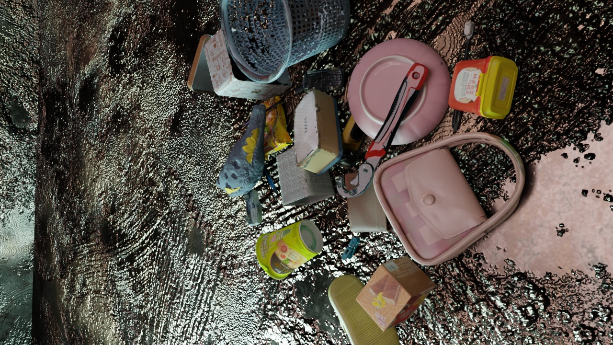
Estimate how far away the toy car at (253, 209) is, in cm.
110.3
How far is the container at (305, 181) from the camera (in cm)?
94.9
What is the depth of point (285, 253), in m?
0.918
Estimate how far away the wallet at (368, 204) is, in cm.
87.2
